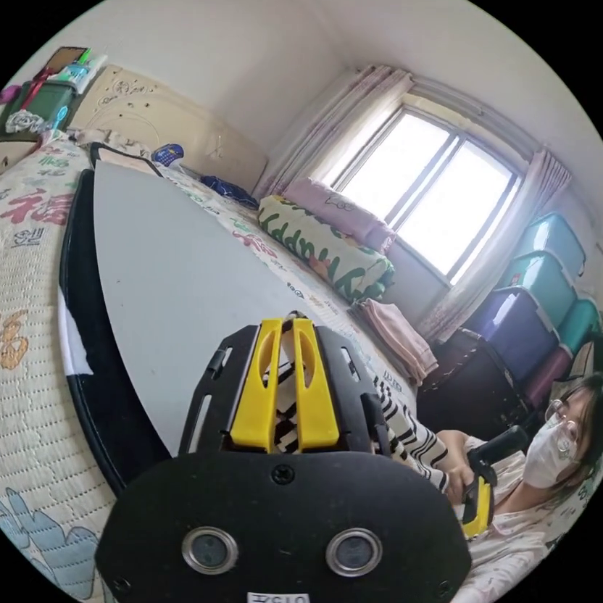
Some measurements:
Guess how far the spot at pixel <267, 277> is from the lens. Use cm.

58.1 centimetres

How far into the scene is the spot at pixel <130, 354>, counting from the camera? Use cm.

15.2 centimetres

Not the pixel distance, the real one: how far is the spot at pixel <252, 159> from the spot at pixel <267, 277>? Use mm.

2326 millimetres

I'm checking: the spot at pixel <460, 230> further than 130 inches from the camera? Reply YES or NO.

NO

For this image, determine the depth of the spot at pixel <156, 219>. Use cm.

42.9 centimetres

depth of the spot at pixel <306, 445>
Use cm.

5.7 centimetres

